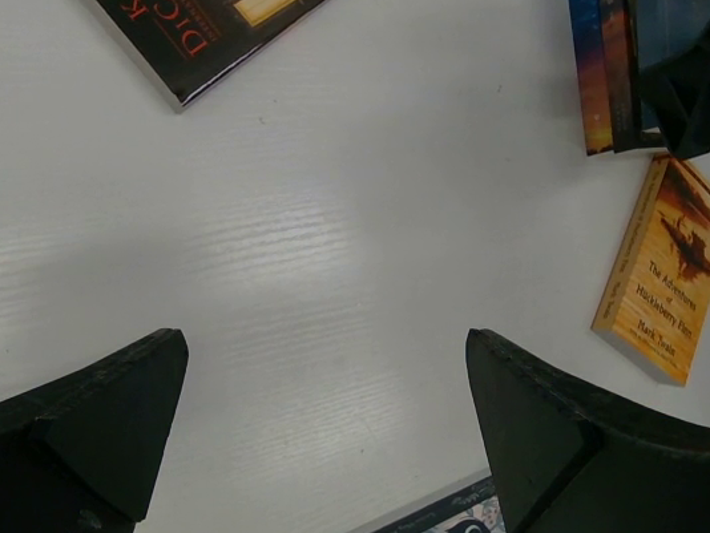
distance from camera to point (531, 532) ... 10.1 cm.
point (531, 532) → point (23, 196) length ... 24.6 cm.
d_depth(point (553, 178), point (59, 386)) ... 30.2 cm.
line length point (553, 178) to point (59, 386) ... 37.7 cm.
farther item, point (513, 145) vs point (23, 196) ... Point (513, 145).
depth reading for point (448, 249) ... 35.0 cm.
